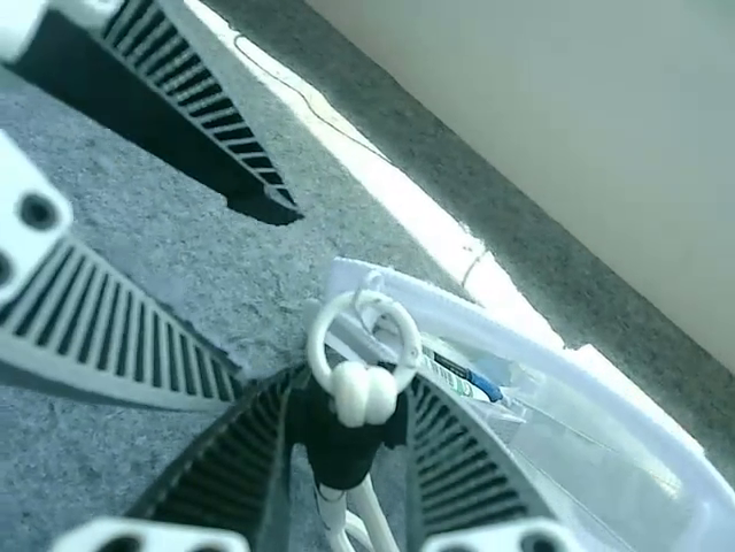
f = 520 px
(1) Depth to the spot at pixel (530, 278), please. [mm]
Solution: 438 mm
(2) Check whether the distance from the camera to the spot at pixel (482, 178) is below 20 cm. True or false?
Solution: false
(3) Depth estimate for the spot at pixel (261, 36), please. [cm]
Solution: 50.2 cm
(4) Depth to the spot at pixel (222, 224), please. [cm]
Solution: 34.3 cm
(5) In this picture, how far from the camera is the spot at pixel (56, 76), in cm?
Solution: 8.7 cm
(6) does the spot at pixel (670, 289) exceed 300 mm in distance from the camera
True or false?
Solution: true
